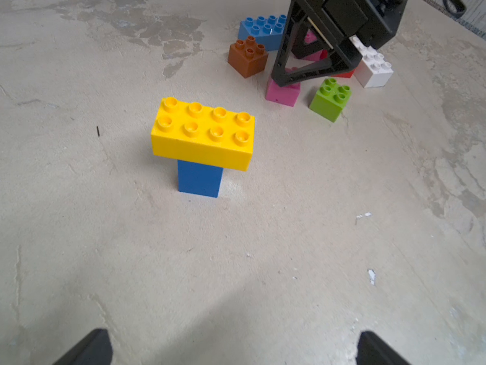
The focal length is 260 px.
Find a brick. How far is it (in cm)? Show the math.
Pixel: (247, 53)
Opposite edges: (234, 43), (262, 70)
Span in the image = √((262 − 234)² + (70 − 43)²) = 39 px
Physical span ≈ 4.0 cm
Depth = focal length × physical span / span in the image = 260 × 4.0 / 39 = 26.7 cm
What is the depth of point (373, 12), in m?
0.17
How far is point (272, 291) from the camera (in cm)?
17.4
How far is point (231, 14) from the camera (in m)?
0.33
